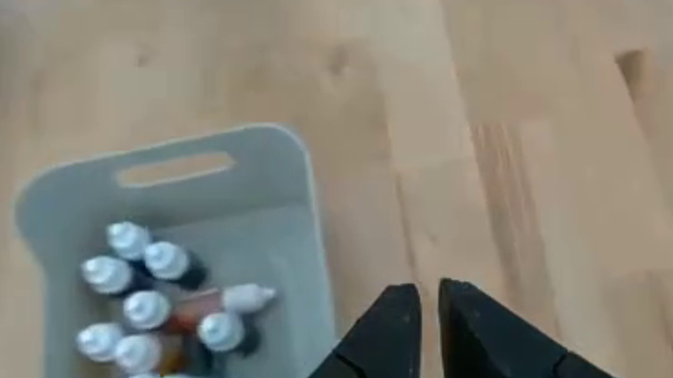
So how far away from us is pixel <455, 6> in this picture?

376 mm

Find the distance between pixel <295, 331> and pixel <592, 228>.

166 mm

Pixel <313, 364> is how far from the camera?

300 mm

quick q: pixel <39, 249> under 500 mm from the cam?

yes

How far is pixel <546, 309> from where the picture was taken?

294 mm

